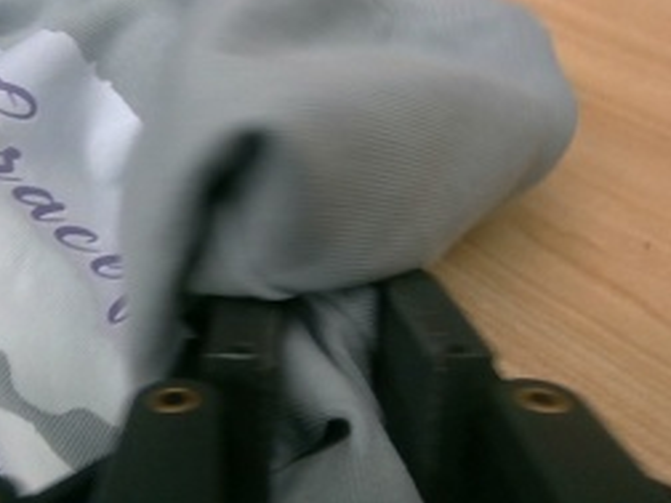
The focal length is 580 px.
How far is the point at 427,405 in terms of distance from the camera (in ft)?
0.254

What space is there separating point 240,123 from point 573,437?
56 millimetres

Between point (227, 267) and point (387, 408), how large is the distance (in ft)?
0.108

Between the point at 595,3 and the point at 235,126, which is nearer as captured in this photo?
the point at 235,126

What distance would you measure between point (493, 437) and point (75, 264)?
0.080 metres

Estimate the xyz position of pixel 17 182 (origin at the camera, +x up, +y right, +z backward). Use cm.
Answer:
(1.5, -6.7, -11.6)

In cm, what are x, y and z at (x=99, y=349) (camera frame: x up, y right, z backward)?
(-1.7, -4.0, -9.4)

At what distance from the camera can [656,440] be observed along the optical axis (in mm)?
118

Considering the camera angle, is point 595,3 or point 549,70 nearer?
point 549,70

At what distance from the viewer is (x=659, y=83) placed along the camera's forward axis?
0.536ft

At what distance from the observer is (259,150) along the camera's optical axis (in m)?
0.080

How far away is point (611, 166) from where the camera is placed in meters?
0.150

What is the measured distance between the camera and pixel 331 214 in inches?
3.33

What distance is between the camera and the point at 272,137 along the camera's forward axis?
7.8cm

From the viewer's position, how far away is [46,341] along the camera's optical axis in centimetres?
9.2

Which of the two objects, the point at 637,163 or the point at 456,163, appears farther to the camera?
the point at 637,163

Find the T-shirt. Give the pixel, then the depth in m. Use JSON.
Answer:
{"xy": [352, 153], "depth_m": 0.082}

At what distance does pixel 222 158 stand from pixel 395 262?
3.2 centimetres
